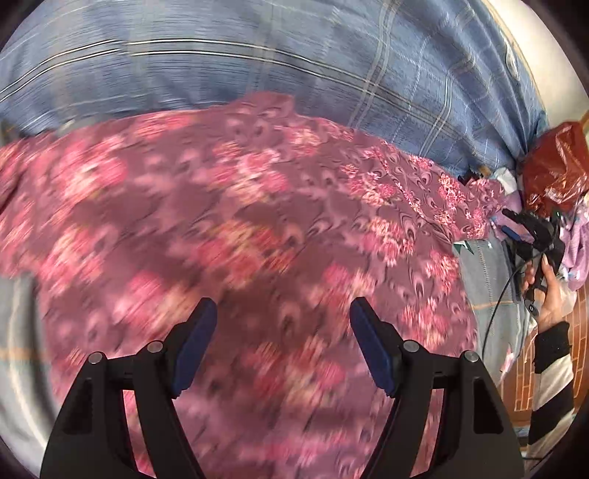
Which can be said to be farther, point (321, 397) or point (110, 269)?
point (321, 397)

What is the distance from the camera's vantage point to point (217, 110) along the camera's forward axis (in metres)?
0.167

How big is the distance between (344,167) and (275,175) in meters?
0.088

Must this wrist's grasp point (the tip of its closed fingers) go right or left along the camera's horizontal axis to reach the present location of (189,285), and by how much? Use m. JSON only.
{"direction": "left", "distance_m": 0.059}

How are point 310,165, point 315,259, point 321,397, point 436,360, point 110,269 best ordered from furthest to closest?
point 310,165 > point 315,259 > point 321,397 > point 110,269 > point 436,360

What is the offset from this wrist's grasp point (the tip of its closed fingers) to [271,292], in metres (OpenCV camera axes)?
(-0.009, 0.000, 0.020)

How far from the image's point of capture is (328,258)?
0.180 m

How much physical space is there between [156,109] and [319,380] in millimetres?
324

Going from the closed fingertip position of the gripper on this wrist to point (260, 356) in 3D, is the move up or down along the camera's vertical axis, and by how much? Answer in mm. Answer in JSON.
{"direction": "down", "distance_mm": 37}

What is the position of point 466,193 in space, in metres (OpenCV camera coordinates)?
(0.300, -0.079, 0.283)

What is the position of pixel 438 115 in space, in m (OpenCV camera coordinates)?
(0.259, -0.211, 0.275)

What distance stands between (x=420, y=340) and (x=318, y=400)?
116 mm

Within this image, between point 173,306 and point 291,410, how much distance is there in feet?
0.330

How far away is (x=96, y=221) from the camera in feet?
0.365

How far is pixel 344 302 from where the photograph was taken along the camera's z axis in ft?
0.543

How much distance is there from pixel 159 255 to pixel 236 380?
91mm

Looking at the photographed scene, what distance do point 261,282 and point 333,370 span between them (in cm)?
8.2

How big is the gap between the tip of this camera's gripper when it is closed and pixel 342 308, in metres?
0.057

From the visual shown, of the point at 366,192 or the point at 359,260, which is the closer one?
the point at 359,260

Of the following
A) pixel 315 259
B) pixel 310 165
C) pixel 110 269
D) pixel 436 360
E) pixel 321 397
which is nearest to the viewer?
pixel 436 360

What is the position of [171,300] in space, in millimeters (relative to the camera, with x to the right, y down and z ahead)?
(-67, 35, 119)

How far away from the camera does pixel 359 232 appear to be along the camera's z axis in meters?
0.202

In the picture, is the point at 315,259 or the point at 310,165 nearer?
the point at 315,259

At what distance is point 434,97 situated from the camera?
0.249 meters

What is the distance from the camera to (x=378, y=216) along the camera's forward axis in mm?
220

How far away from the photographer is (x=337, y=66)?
216 millimetres

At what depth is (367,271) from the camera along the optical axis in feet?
0.612
